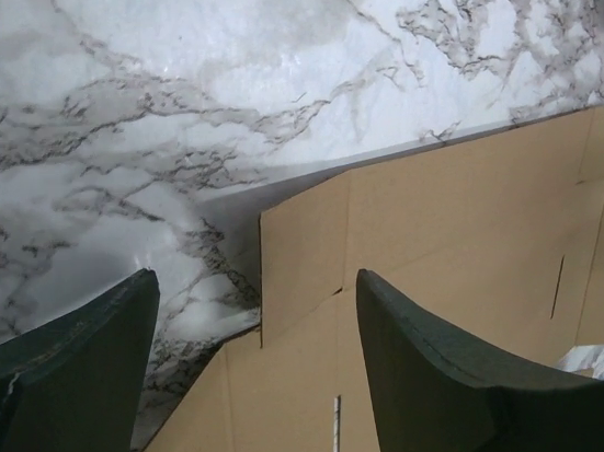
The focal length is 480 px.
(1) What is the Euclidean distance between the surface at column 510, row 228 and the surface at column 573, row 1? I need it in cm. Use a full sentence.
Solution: distance from the surface at column 510, row 228 to the surface at column 573, row 1 is roughly 14.6 centimetres
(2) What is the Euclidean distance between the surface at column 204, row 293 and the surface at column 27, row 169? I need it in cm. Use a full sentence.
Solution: distance from the surface at column 204, row 293 to the surface at column 27, row 169 is roughly 7.6 centimetres
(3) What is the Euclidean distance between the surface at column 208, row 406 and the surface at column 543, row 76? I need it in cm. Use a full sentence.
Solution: distance from the surface at column 208, row 406 to the surface at column 543, row 76 is roughly 27.3 centimetres
